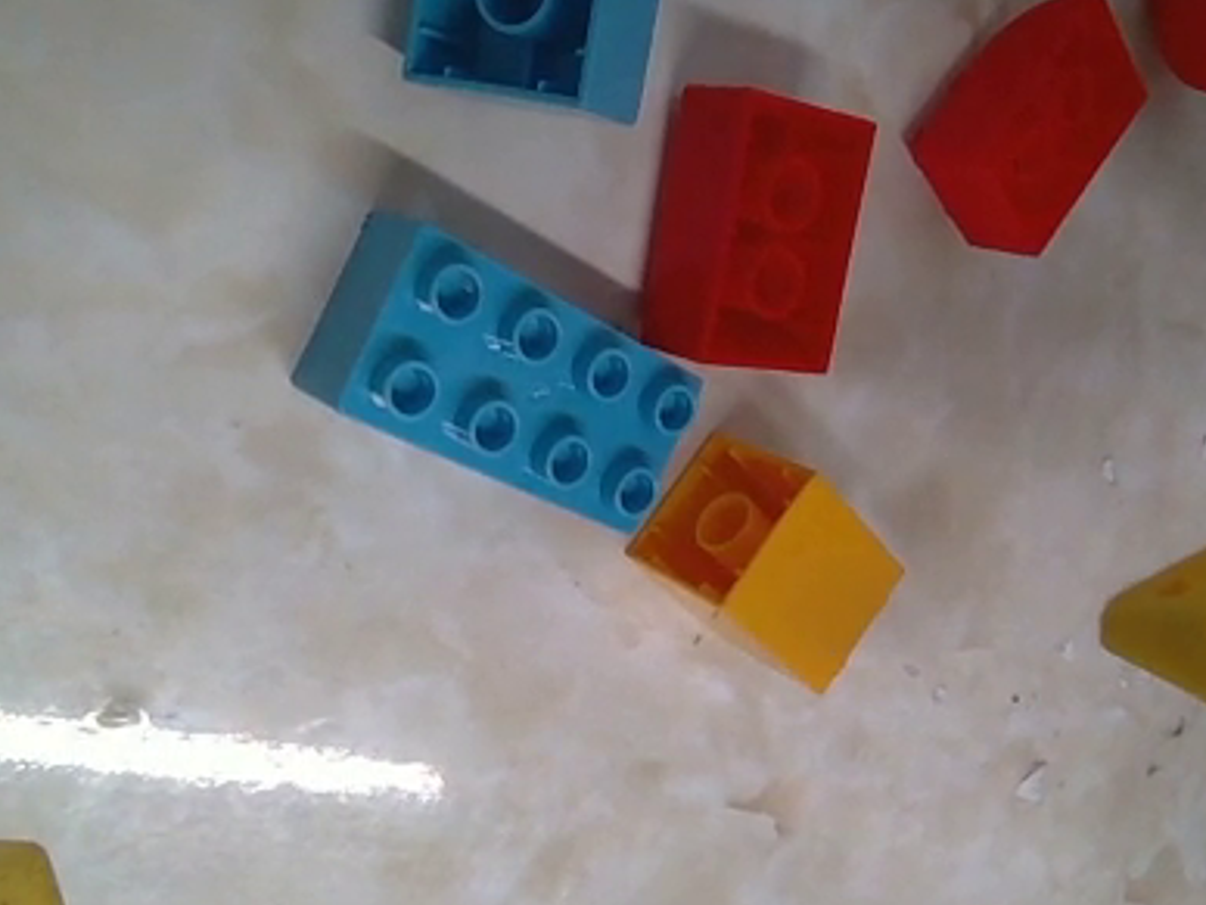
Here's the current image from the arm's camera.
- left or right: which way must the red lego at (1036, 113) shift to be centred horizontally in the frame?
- left
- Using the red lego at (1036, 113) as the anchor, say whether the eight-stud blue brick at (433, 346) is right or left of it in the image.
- left
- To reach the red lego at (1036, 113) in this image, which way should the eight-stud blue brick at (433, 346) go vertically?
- up
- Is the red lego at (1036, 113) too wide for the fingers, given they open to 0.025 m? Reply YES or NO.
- YES
